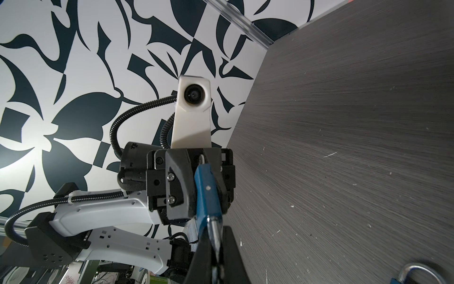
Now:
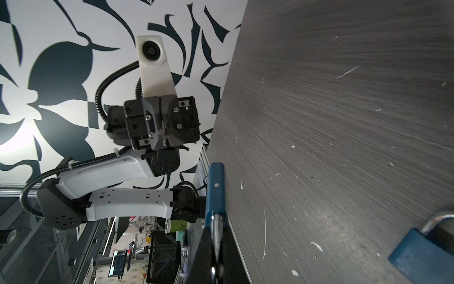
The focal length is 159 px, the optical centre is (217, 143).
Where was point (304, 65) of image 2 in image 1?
[298, 144]
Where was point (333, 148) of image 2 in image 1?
[325, 210]
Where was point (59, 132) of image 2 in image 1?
[61, 165]
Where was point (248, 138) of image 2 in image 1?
[249, 195]
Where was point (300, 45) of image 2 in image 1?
[294, 129]
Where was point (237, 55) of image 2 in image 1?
[240, 125]
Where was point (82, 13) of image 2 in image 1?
[122, 75]
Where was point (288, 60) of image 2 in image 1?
[285, 137]
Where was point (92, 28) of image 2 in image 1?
[127, 86]
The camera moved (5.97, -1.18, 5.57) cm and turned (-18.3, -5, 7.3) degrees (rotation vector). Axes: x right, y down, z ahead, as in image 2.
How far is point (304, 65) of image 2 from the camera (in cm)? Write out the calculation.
Match in image 1: (298, 144)
Lens distortion: small, but non-square pixels can throw off triangulation
Estimated depth ≈ 26.6 cm
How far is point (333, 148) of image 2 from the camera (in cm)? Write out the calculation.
Match in image 1: (325, 210)
Lens distortion: small, but non-square pixels can throw off triangulation
Estimated depth ≈ 20.7 cm
